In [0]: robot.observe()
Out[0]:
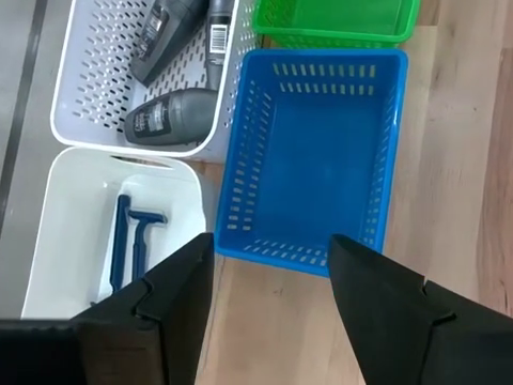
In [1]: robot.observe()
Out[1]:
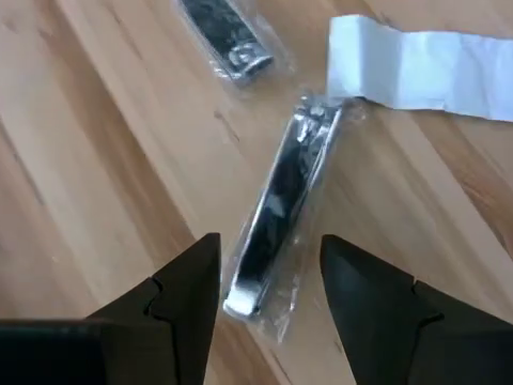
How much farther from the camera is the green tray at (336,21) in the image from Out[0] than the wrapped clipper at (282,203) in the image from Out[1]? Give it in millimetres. 177 mm
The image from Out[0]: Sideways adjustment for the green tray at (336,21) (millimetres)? 69 mm right
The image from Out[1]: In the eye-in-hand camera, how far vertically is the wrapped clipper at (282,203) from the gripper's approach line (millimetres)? 14 mm up
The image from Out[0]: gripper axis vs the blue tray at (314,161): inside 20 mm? no
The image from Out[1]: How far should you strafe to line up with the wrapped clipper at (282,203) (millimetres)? 3 mm right
